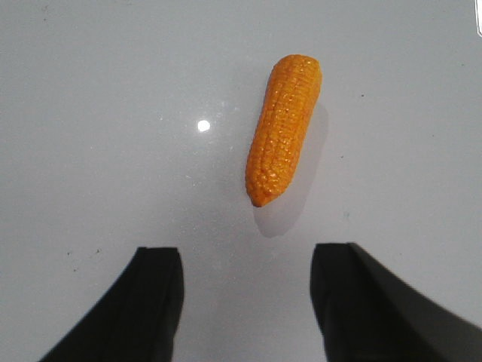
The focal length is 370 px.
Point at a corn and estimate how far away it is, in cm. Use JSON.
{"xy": [291, 94], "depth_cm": 29.5}
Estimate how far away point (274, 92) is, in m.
0.301
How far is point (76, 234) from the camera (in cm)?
30.5
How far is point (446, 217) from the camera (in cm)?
28.9
